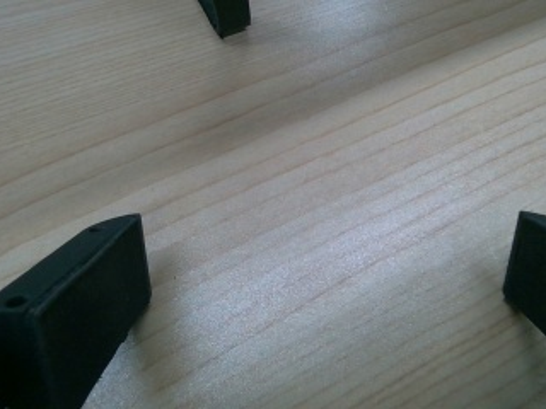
camera depth of the spot at <333, 43>: 18.5 cm
depth at the spot at <79, 295>: 7.0 cm
depth separation the spot at <41, 387> to the spot at <238, 184>: 8.7 cm
the spot at <441, 157> camera distance: 15.3 cm
closer one (the spot at <364, 80>, the spot at <541, 309>): The spot at <541, 309>
the spot at <541, 309> to the spot at <41, 387> straight line: 10.5 cm
